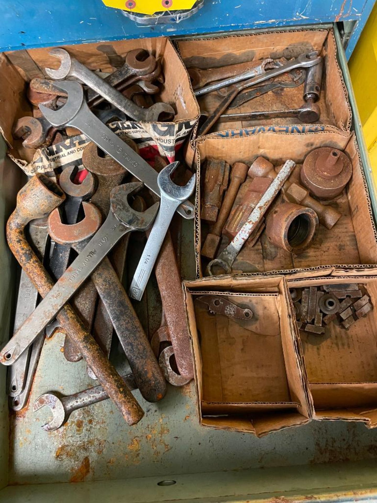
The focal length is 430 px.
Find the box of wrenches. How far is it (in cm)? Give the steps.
Location: (267, 82)
Edges: (190, 76), (345, 89)
Size in the image = sqrt((345 - 190)^2 + (89 - 76)^2) = 156 px
Actual size ≈ 32.5 cm
Distance from the camera = focal length * actual size / size in the image = 430 * 32.5 / 156 = 89.6 cm
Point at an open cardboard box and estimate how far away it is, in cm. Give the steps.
Location: (273, 50)
Edges: (179, 51), (345, 89)
Size in the image = sqrt((345 - 179)^2 + (89 - 51)^2) = 170 px
Actual size ≈ 35.0 cm
Distance from the camera = focal length * actual size / size in the image = 430 * 35.0 / 170 = 88.5 cm
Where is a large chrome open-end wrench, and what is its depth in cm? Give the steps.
Location: (26, 310)
Edges: (17, 404), (39, 220)
Size in the image = sqrt((39 - 17)^2 + (404 - 220)^2) = 185 px
Actual size ≈ 34.3 cm
Distance from the camera = focal length * actual size / size in the image = 430 * 34.3 / 185 = 79.7 cm
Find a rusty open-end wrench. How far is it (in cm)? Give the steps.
Location: (114, 304)
Edges: (57, 208), (161, 397)
Size in the image = sqrt((161 - 57)^2 + (397 - 208)^2) = 216 px
Actual size ≈ 37.8 cm
Distance from the camera = focal length * actual size / size in the image = 430 * 37.8 / 216 = 75.2 cm
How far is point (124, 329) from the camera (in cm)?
75.0
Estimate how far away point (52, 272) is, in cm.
78.7
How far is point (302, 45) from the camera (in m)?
0.89
